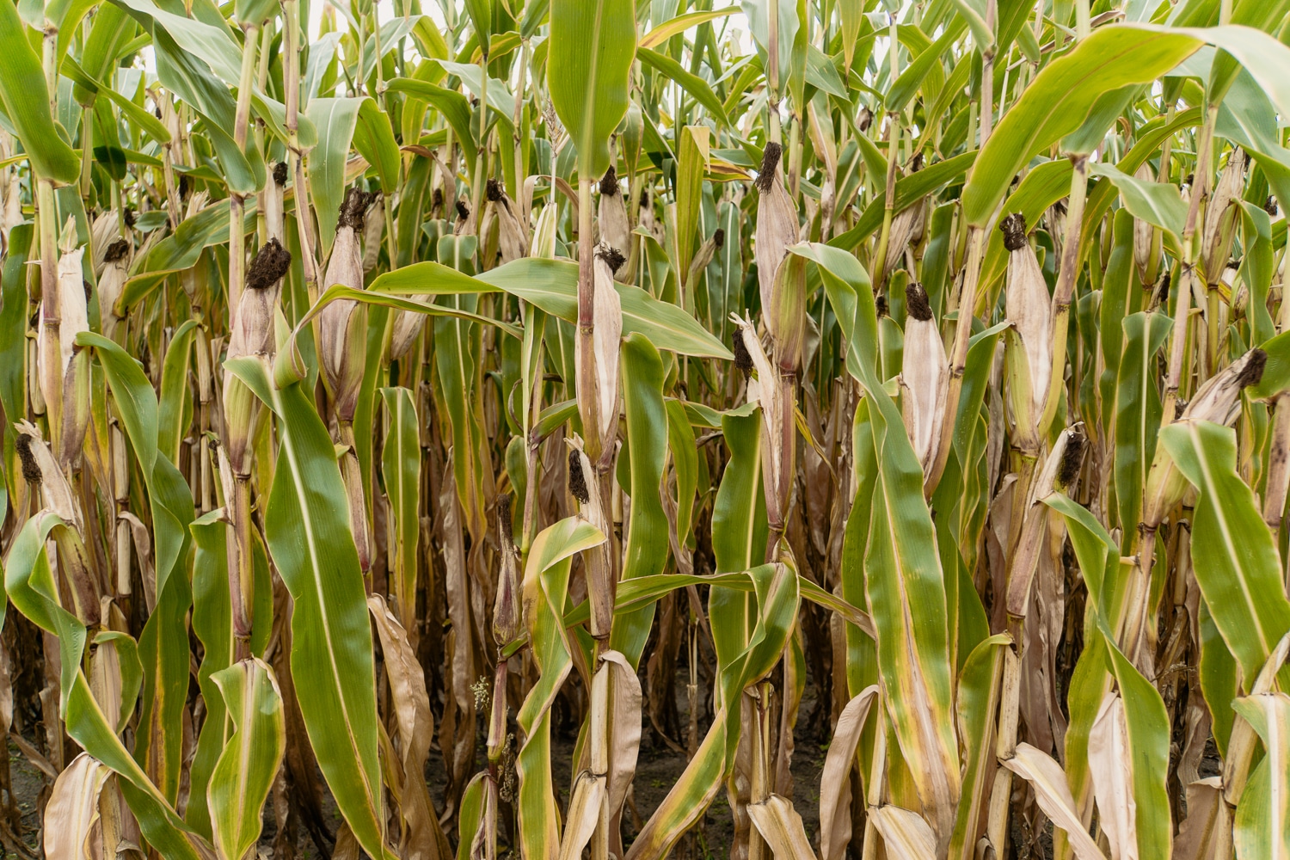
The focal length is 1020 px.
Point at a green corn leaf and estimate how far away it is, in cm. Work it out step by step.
Position in the image: (1067, 102)
Edge pixels: (964, 190), (1160, 30)
Size in the image = √((1160 − 964)² + (190 − 30)²) = 253 px
Real size ≈ 23.3 cm
Depth = focal length × real size / size in the image = 1020 × 23.3 / 253 = 93.9 cm
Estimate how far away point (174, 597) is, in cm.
129.1
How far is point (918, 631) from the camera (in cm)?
107.0
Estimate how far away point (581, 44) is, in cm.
98.4
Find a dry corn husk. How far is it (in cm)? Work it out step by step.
Position in the image: (67, 350)
Edge pixels: (67, 463), (70, 218)
Size in the image = √((70 − 67)² + (463 − 218)²) = 245 px
Real size ≈ 27.9 cm
Depth = focal length × real size / size in the image = 1020 × 27.9 / 245 = 116.2 cm
